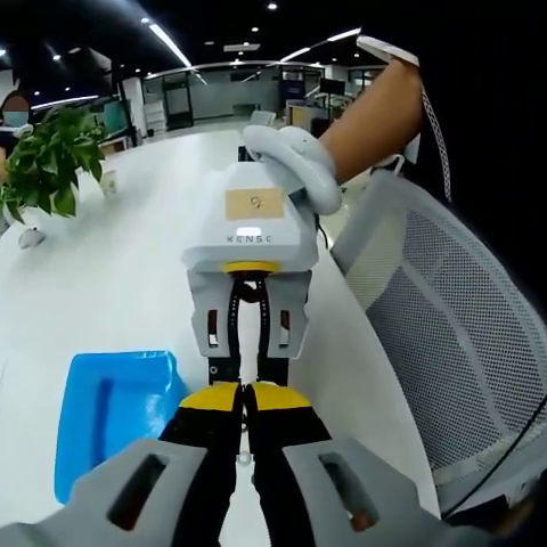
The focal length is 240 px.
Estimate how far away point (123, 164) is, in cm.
102.7
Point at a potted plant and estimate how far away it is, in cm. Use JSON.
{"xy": [62, 145], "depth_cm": 36.5}
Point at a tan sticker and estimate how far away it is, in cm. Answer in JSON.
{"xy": [259, 202], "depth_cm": 10.0}
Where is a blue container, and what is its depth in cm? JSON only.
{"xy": [122, 398], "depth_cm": 21.8}
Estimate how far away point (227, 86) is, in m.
4.944
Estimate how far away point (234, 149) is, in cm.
95.3
